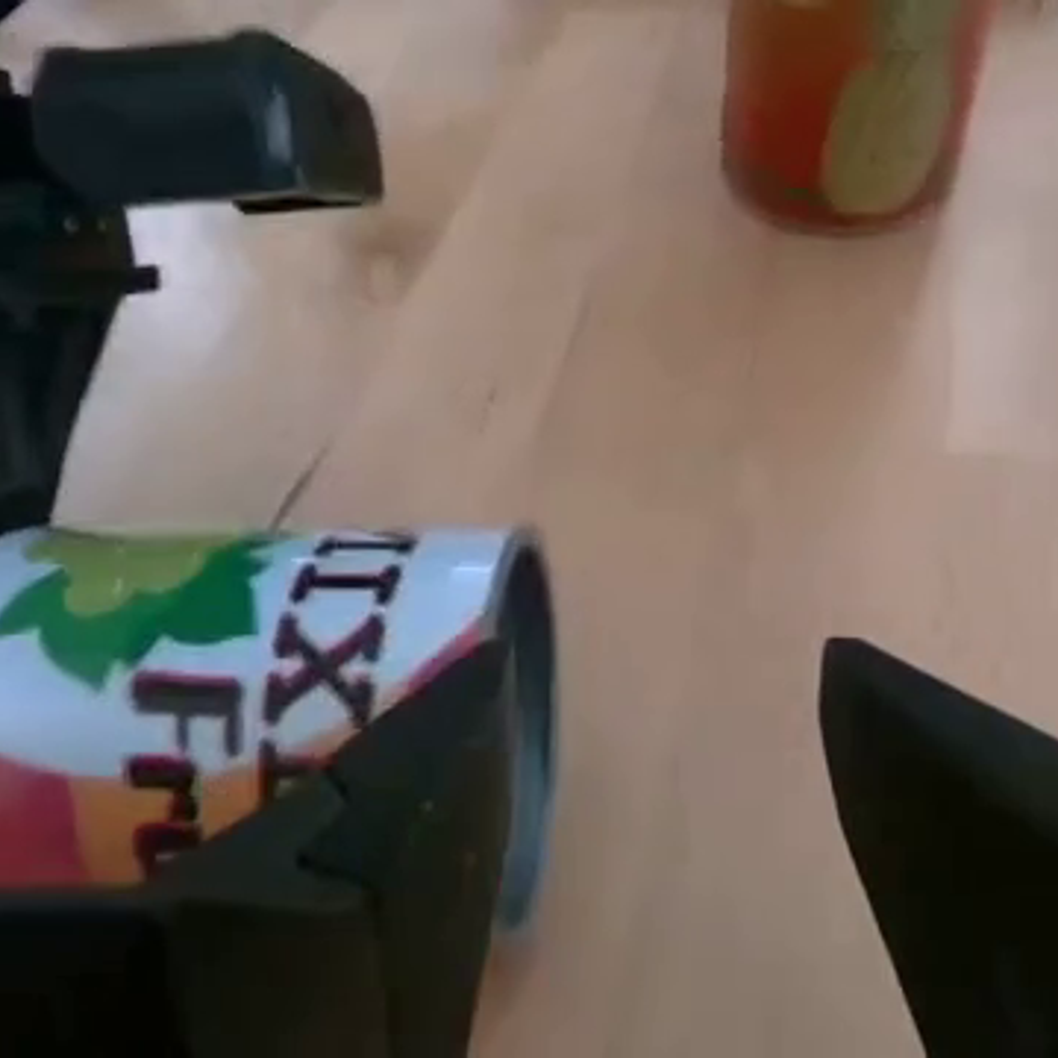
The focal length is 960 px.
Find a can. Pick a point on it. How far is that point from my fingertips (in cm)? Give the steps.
Where the fingertips would meet: pixel (691, 690), depth ≈ 10.9 cm
Can: pixel (853, 72), depth ≈ 22.1 cm
Forward = object depth − fingertip depth = 22.1 − 10.9 = 11.2 cm
Right of the fingertips ≈ 4.9 cm
Down from the fingertips ≈ -12.4 cm
Distance = √(forward² + right² + down²) = √(11.2² + 4.9² + (-12.4)²) = 17.4 cm
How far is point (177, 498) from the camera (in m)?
0.229
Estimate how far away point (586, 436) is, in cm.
22.9
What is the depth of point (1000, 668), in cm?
18.4
